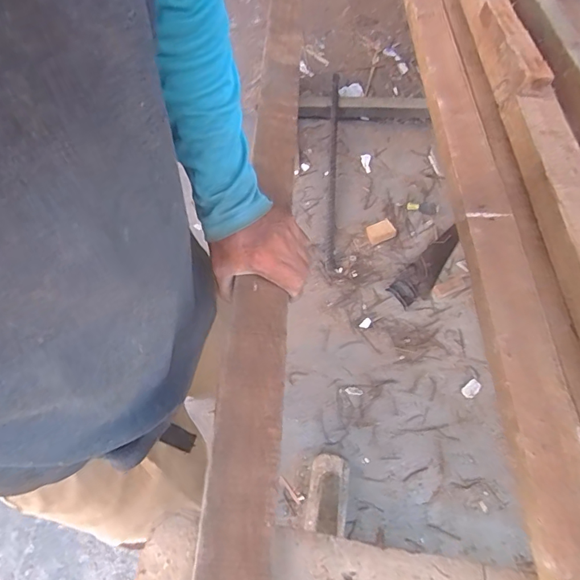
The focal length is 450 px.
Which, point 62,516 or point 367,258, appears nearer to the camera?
point 62,516

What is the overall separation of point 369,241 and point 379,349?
1.312ft

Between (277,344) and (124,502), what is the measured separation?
0.262 metres

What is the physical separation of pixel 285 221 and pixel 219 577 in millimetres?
347

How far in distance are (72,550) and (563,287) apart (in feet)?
3.821

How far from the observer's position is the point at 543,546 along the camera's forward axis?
0.371 m

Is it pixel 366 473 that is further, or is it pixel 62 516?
pixel 366 473

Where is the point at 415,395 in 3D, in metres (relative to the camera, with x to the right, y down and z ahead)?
(0.350, 0.295, 1.251)

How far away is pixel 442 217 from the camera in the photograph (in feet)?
5.081

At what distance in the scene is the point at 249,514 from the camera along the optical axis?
36.9 cm

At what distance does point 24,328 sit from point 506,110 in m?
0.637

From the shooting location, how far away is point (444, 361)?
51.16 inches

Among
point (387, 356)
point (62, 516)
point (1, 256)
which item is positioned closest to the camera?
point (1, 256)

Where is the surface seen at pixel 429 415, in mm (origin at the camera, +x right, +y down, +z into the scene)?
(380, 342, 1220)

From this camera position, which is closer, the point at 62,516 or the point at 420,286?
the point at 62,516

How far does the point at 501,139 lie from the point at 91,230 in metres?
0.576

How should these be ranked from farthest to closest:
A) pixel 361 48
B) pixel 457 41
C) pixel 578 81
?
pixel 361 48
pixel 457 41
pixel 578 81

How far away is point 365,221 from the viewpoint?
1.566 m

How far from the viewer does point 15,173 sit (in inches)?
8.08

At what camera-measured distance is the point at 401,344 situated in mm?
1324

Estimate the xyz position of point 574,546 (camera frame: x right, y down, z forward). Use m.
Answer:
(0.229, 0.206, 0.362)

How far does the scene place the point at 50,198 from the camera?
23.1 centimetres

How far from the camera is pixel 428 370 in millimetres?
1286
